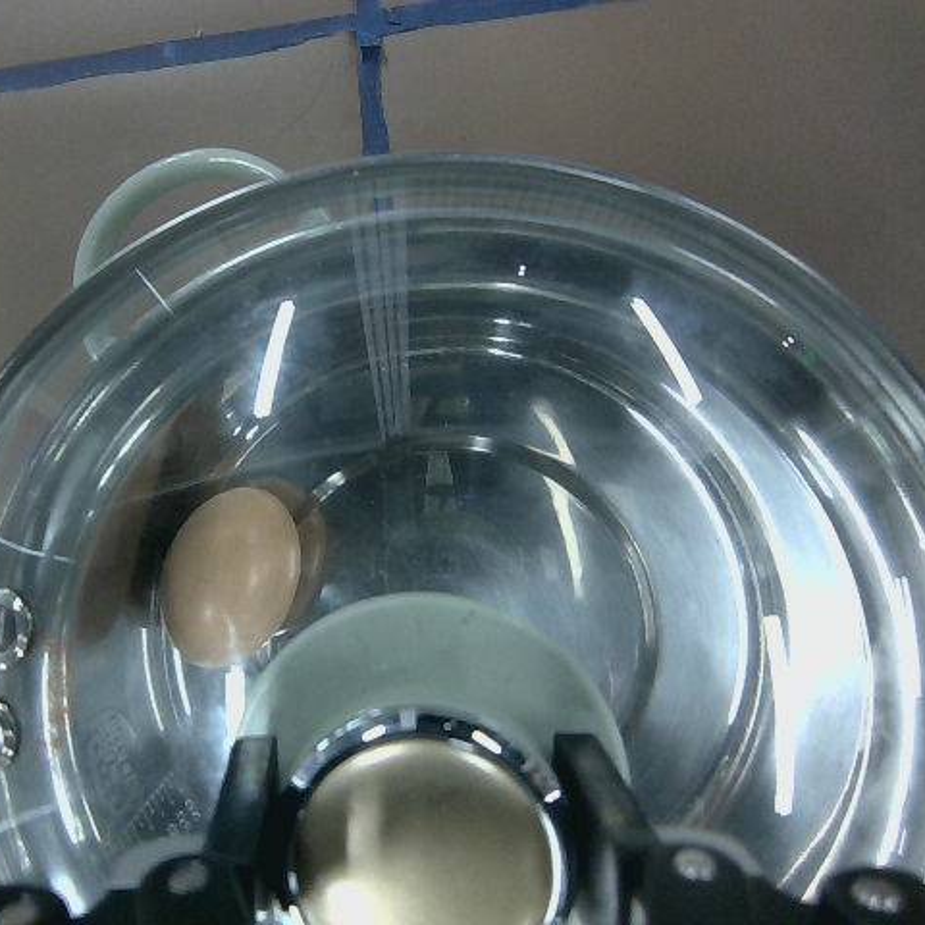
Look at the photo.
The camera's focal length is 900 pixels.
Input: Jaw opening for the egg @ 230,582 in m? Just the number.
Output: 0.043
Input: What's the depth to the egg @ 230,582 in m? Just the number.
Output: 0.274
